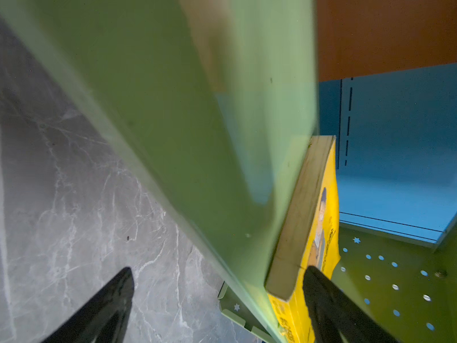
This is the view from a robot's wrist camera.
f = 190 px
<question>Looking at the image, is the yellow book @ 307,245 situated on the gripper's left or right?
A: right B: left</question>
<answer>A</answer>
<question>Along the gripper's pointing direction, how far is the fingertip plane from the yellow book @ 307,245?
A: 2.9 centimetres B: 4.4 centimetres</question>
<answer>A</answer>
